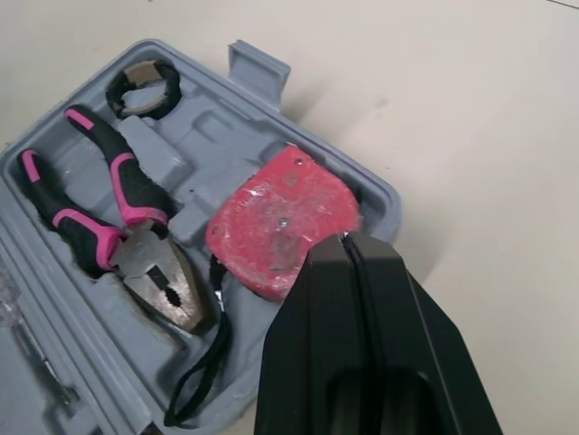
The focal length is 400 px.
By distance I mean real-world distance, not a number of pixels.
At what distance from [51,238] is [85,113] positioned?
7.5 cm

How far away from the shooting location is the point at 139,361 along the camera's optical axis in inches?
6.21

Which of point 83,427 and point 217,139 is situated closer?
point 83,427

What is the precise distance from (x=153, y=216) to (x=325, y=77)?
123mm

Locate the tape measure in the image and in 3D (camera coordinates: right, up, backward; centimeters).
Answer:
(277, 229), at (-0.4, -0.5, -15.8)

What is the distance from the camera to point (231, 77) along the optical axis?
21.6 cm

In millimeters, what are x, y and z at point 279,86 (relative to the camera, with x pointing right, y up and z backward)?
(-5, 65, -198)

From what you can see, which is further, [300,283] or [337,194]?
[337,194]

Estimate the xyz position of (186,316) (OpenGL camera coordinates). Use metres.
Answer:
(-0.040, -0.039, -0.159)

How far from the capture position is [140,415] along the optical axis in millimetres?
147

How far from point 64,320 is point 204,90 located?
132 millimetres

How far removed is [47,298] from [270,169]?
0.374 ft

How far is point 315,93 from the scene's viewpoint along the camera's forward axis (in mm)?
225

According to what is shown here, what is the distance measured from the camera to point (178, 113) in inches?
8.92

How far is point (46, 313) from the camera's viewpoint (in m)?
0.180

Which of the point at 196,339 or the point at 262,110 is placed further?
the point at 262,110

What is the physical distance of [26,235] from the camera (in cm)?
20.3

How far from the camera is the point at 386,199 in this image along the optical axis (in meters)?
0.158
